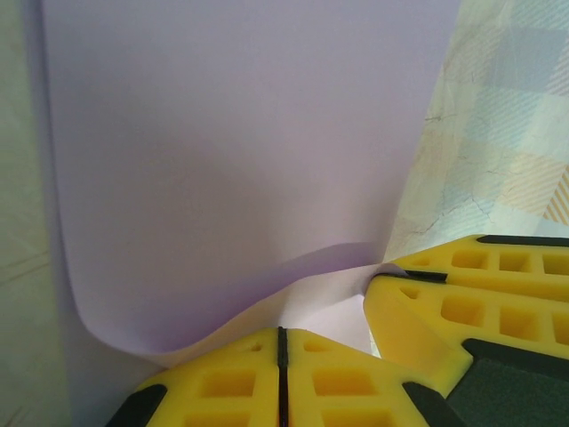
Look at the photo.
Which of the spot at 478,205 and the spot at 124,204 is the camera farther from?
spot at 478,205
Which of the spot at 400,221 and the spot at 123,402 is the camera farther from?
spot at 400,221
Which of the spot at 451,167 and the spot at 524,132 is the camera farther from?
spot at 524,132
